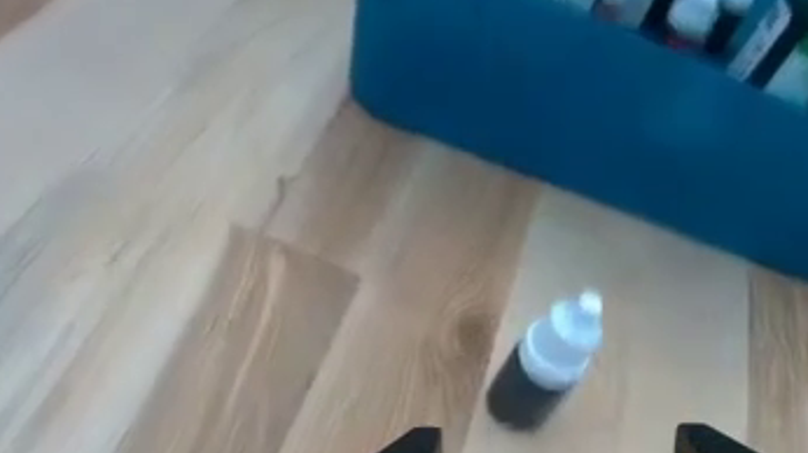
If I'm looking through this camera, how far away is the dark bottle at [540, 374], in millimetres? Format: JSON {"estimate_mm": 196}
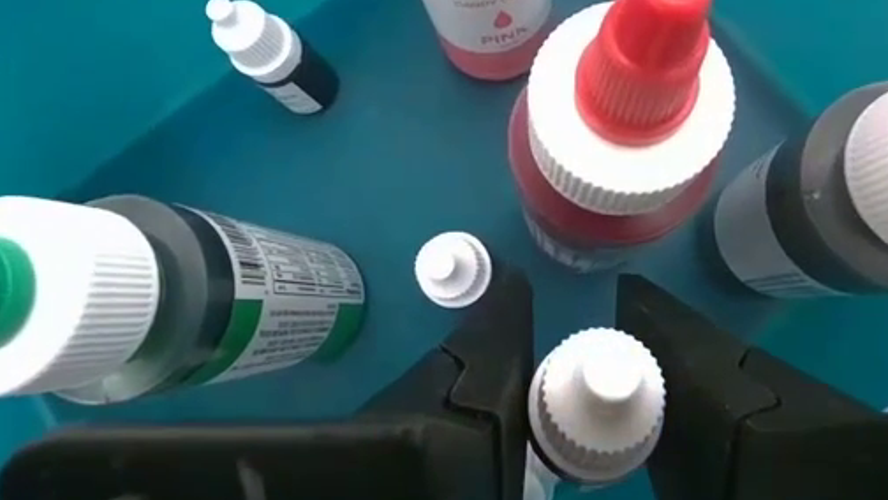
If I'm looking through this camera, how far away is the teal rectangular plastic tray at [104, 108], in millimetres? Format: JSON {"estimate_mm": 165}
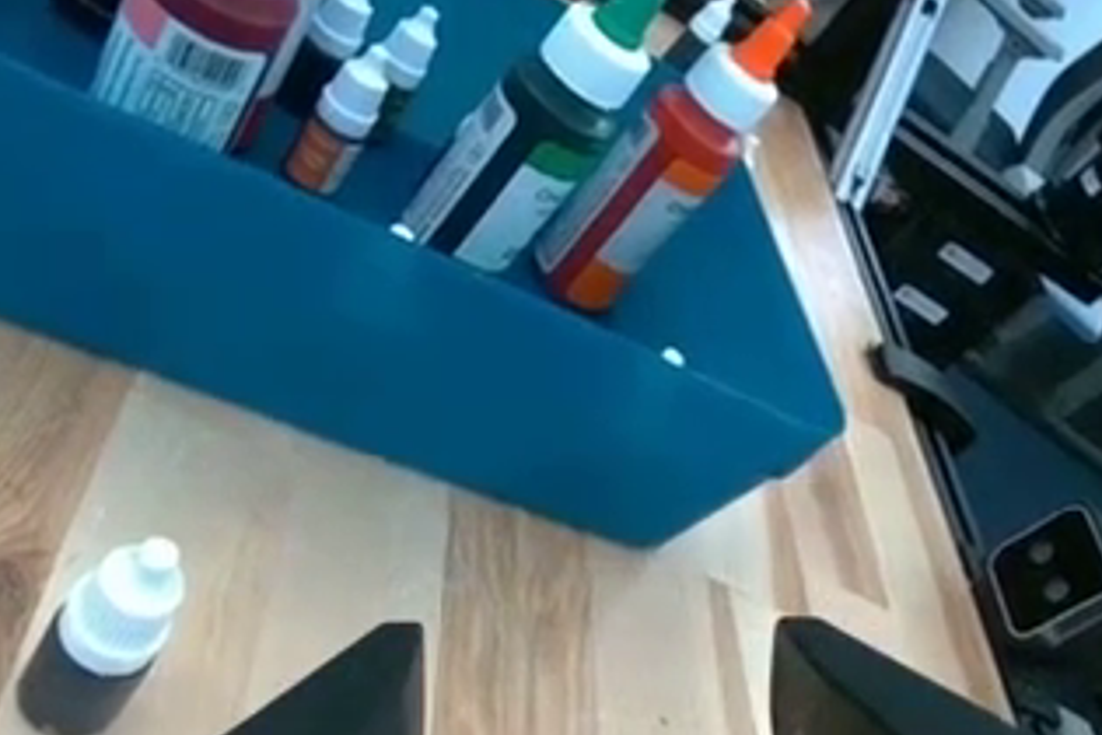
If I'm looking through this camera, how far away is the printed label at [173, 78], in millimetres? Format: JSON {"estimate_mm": 256}
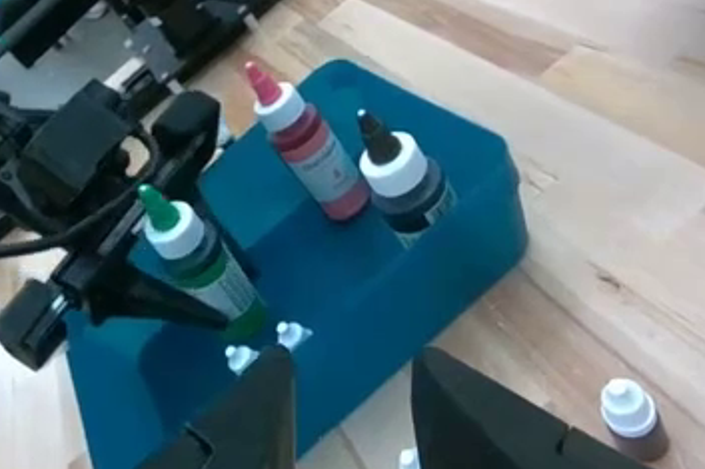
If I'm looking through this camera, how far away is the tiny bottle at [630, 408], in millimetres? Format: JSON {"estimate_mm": 230}
